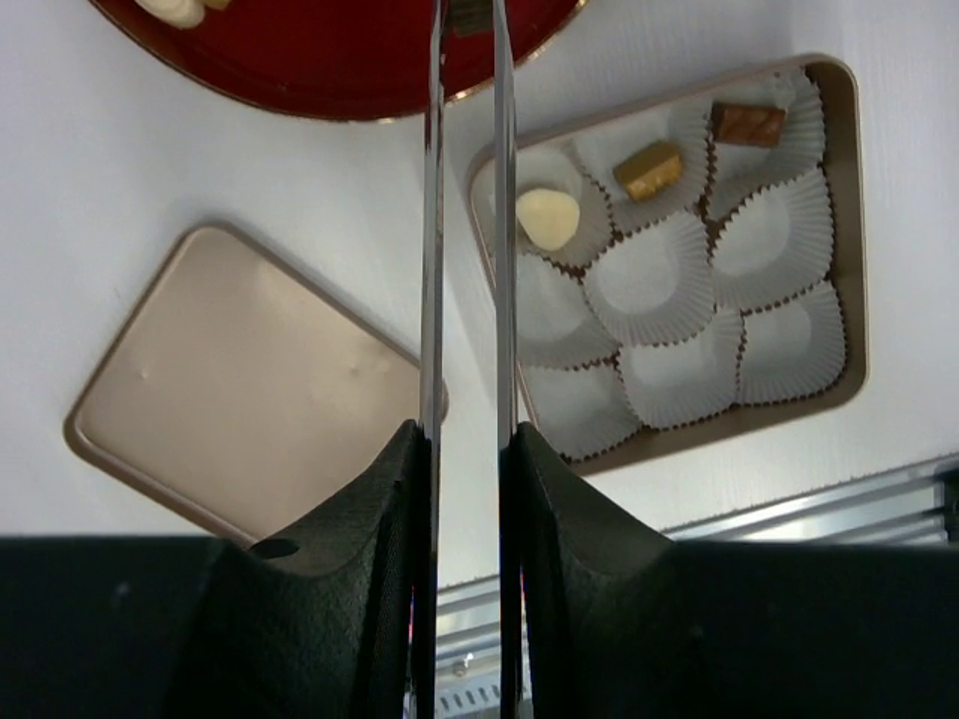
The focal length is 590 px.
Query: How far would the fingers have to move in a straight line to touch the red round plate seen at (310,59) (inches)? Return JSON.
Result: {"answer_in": 9.4}
